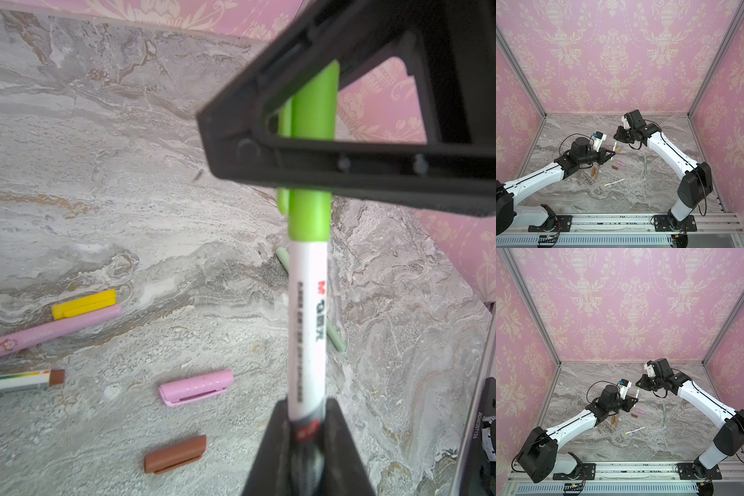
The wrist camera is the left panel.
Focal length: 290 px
Input: What is the depth value of pixel 126,329?
Options: 39 centimetres | 27 centimetres | 19 centimetres
Output: 27 centimetres
Input: Depth reading at the slick bright green cap at 311,210?
Options: 7 centimetres | 10 centimetres
Output: 7 centimetres
Input: Let me know the depth of pixel 422,76.
Options: 11 centimetres | 7 centimetres | 16 centimetres
Output: 7 centimetres
Input: camera to pixel 235,255 distance pls
Options: 106 centimetres | 60 centimetres | 34 centimetres | 187 centimetres
Output: 34 centimetres
Input: how far pixel 290,130 from pixel 422,76
Options: 13 centimetres | 2 centimetres | 4 centimetres | 7 centimetres
Output: 4 centimetres
Input: Depth to pixel 36,458, please.
Options: 31 centimetres | 22 centimetres | 43 centimetres | 15 centimetres
Output: 22 centimetres
